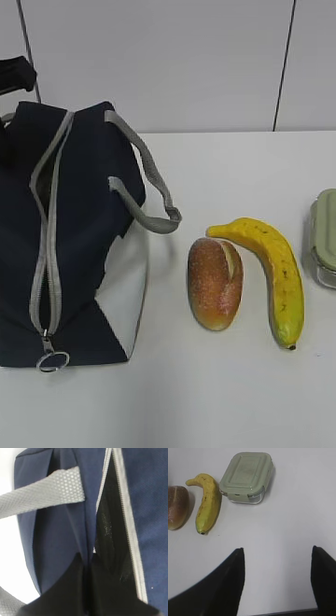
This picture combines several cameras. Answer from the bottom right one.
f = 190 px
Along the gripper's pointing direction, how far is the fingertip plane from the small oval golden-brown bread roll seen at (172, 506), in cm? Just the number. 28.7
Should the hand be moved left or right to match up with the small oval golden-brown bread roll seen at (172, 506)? left
